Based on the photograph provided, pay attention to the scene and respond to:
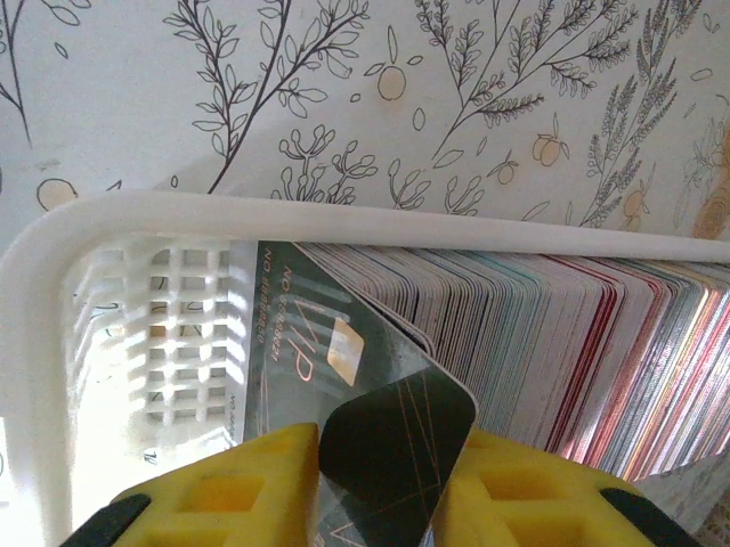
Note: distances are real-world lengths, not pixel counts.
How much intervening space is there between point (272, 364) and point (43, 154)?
0.069m

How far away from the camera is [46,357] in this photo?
0.248 ft

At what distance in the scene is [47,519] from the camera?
86 millimetres

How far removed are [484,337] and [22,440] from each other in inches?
3.57

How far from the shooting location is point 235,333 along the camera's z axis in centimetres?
12.6

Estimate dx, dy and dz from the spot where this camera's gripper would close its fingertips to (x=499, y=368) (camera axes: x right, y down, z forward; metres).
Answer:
(0.029, -0.013, 0.011)

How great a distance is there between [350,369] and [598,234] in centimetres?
8.5

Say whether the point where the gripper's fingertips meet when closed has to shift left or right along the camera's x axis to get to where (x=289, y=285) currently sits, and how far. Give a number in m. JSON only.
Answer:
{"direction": "left", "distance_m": 0.018}

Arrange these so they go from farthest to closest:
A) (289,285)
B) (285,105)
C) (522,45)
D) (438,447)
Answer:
1. (522,45)
2. (285,105)
3. (289,285)
4. (438,447)

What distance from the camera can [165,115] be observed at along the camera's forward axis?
10.5cm

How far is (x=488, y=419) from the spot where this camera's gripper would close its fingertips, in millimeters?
33

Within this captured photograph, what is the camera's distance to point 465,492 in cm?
6.3

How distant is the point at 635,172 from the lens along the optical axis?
18.5cm

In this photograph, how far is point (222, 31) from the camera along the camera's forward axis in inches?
4.06

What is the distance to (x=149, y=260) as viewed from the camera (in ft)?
0.374

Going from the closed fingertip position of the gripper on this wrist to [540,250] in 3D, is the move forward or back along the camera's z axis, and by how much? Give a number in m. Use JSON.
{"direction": "forward", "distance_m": 0.024}

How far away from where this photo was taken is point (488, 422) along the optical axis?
4.35 inches

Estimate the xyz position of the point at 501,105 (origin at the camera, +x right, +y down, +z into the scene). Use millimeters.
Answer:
(43, -54, 144)

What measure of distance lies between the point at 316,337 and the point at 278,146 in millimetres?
58

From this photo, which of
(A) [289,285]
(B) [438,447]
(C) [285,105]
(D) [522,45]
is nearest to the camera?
(B) [438,447]

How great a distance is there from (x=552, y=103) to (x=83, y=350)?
16.3 centimetres

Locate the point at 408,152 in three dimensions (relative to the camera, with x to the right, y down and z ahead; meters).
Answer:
(0.012, -0.037, 0.136)

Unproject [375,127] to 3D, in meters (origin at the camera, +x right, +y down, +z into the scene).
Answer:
(0.002, -0.042, 0.128)

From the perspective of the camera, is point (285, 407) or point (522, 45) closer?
point (285, 407)

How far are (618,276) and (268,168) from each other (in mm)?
100

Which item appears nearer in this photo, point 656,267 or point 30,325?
point 30,325
